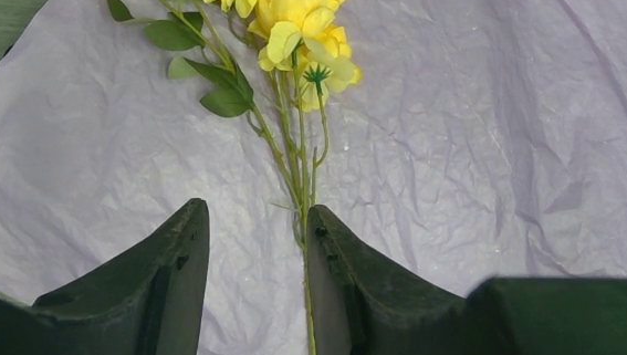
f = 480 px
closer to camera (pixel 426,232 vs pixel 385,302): pixel 385,302
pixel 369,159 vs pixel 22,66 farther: pixel 369,159
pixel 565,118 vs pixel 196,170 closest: pixel 196,170
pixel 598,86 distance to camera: 458 millimetres
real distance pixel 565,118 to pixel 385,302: 440 millimetres
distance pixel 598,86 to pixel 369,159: 230 millimetres
